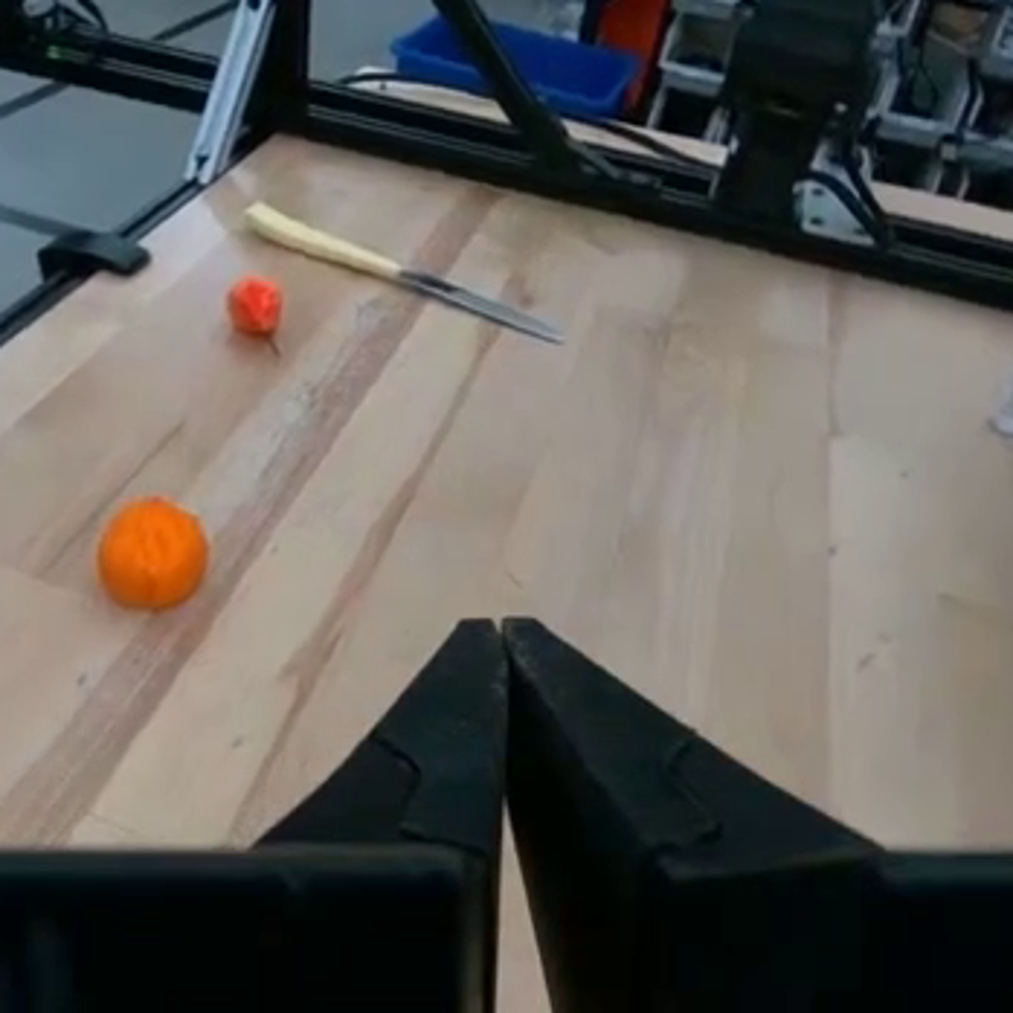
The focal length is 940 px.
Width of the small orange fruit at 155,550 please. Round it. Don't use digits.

four centimetres

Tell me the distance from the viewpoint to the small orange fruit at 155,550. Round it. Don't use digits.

thirty-five centimetres

